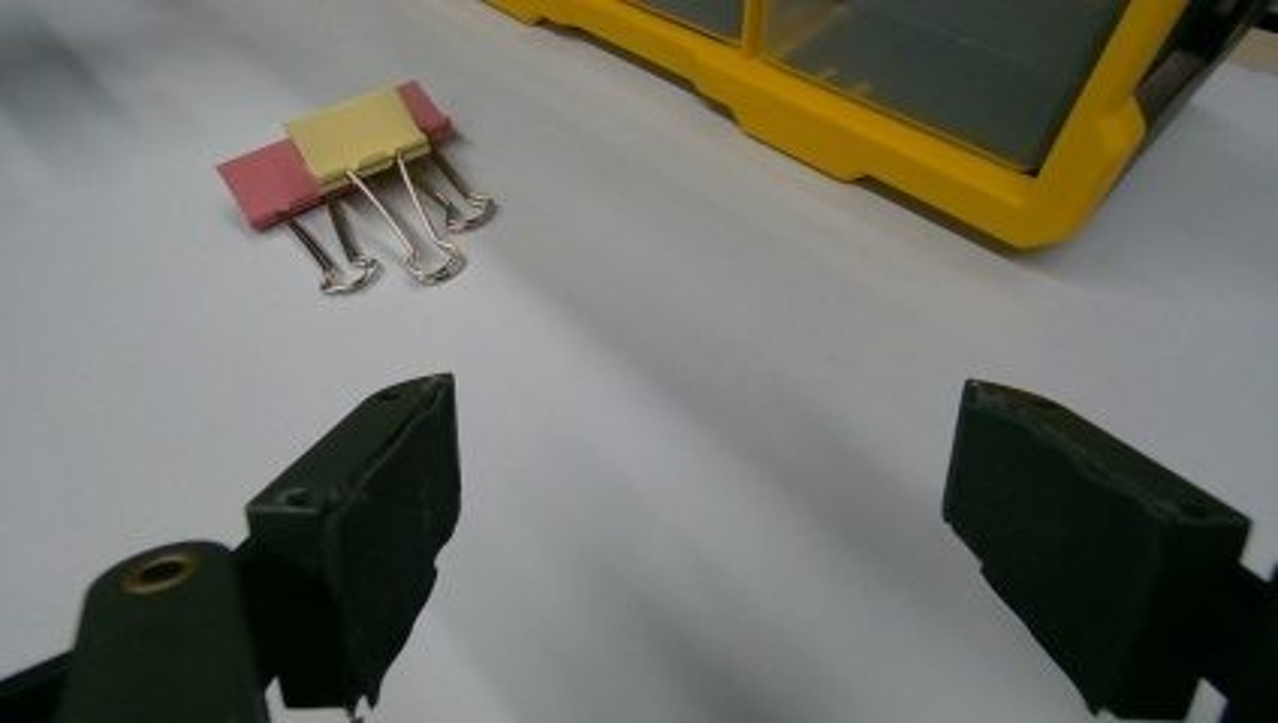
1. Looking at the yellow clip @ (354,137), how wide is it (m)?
0.028 meters
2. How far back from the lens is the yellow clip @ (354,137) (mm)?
234 millimeters
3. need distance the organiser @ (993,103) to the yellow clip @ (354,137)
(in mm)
216 millimeters
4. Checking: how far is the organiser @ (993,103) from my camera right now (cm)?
20.6 centimeters
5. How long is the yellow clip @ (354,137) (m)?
0.040 meters
